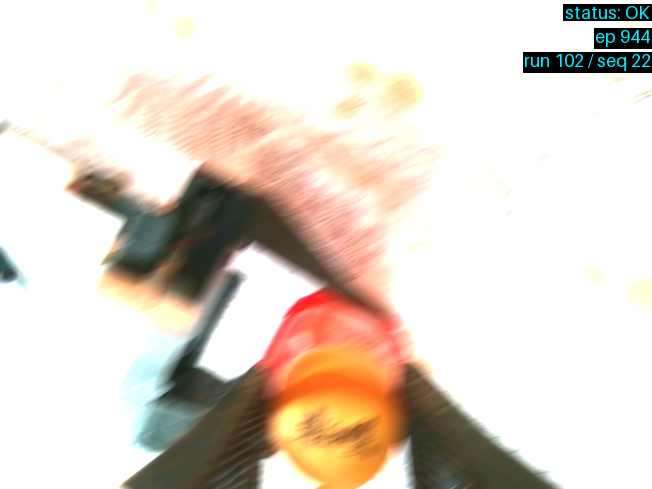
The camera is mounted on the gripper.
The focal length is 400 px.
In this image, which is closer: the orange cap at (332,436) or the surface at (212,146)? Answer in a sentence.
When the orange cap at (332,436) and the surface at (212,146) are compared by distance to the camera, the closer is the orange cap at (332,436).
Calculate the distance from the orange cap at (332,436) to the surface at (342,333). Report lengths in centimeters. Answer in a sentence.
The segment joining the orange cap at (332,436) and the surface at (342,333) has a length of 5.7 cm.
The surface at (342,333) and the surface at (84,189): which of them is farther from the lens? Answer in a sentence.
Given the surface at (342,333) and the surface at (84,189), the farther one from the lens is the surface at (342,333).
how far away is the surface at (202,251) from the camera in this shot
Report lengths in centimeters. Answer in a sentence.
Measured from the camera, the surface at (202,251) is 14.6 cm away.
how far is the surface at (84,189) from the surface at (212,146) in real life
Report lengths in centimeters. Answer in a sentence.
The surface at (212,146) and the surface at (84,189) sit about 28.0 cm from each other.
